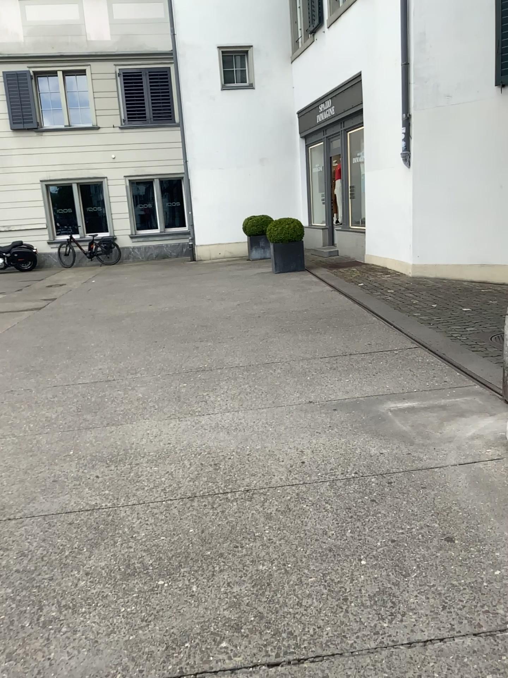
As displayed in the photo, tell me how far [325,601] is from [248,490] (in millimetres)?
893

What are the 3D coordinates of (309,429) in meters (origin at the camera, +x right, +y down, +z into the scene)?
(0.35, 0.61, 3.51)

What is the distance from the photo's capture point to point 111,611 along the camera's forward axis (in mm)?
2037

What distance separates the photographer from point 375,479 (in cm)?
280

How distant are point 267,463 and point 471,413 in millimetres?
1345

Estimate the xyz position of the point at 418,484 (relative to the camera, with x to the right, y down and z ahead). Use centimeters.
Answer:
(79, 74, 271)

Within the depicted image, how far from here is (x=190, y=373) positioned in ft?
16.1

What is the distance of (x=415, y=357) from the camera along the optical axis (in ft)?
15.4

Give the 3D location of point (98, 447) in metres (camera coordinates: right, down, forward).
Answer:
(-0.96, 0.72, 3.50)

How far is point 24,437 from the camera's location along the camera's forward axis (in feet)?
12.4

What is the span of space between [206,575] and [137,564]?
306 millimetres

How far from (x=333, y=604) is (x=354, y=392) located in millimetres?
2201

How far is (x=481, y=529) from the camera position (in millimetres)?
2307

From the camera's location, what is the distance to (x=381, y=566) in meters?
2.14

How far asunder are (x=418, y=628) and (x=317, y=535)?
624mm

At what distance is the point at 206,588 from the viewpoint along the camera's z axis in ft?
6.94

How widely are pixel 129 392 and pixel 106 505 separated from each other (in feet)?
5.99

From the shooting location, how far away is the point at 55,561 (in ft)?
7.78
